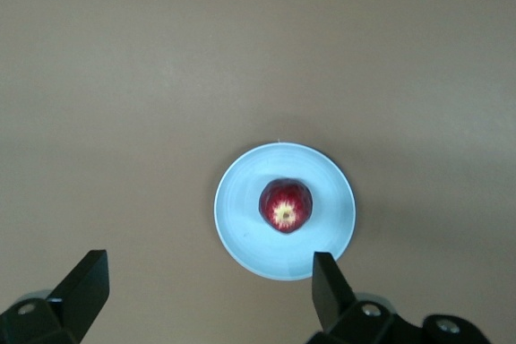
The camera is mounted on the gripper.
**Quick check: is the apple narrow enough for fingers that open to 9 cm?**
yes

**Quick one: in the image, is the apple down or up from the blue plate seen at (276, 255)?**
up

